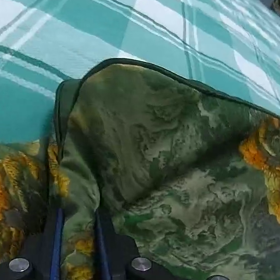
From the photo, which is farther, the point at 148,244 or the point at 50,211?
the point at 148,244

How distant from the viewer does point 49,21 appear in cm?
19.5

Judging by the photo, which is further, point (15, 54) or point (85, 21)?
point (85, 21)

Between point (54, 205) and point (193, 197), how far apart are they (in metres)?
0.07

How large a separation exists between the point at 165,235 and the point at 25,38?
0.541 feet

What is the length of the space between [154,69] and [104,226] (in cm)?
7.7

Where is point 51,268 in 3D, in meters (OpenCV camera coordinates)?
(-0.027, 0.041, 0.071)

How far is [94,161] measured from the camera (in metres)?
0.12

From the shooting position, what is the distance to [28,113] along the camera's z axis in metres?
0.14

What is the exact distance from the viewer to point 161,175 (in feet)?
0.43

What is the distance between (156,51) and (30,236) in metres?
0.21

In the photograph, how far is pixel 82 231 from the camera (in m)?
0.10

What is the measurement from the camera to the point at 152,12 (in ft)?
0.98

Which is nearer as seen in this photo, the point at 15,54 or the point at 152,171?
the point at 152,171

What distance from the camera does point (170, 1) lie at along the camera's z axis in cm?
36.7

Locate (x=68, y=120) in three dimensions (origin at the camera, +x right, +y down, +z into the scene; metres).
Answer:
(-0.033, -0.009, 0.118)

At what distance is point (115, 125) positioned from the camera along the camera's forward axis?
12.0 centimetres
